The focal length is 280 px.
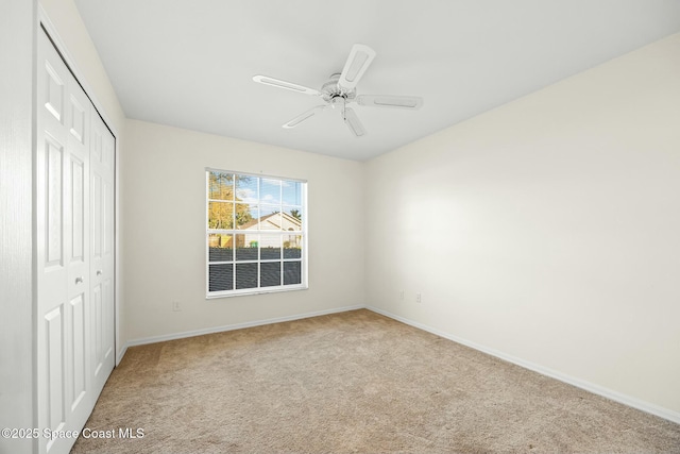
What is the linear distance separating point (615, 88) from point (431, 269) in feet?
7.95

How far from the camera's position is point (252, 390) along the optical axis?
229cm

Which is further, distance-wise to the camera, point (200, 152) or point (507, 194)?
point (200, 152)

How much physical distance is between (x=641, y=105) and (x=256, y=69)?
2919mm

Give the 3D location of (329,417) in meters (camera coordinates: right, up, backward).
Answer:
(-0.07, -1.32, -1.95)

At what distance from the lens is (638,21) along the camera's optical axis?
5.92 feet

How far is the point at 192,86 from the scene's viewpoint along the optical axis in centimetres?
252

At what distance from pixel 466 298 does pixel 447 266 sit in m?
0.43

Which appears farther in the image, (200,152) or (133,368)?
(200,152)

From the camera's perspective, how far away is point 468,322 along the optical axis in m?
3.22

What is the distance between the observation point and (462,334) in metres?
3.28

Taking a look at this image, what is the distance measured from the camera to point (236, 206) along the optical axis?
3979 millimetres

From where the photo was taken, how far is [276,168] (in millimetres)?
4145

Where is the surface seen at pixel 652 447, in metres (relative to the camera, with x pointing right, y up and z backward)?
(1.86, -1.31, -1.67)

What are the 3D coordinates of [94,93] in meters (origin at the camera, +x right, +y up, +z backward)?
(-1.74, 0.95, -1.98)

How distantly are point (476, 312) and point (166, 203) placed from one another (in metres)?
3.86

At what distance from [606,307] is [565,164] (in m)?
1.21

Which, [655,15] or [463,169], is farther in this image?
[463,169]

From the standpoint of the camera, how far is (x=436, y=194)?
12.0 ft

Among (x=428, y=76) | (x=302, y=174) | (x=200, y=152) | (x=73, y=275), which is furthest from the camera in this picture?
(x=302, y=174)

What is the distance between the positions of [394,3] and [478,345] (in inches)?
127

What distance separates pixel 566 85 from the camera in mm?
2432

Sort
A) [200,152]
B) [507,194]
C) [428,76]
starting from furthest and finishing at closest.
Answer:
[200,152] → [507,194] → [428,76]
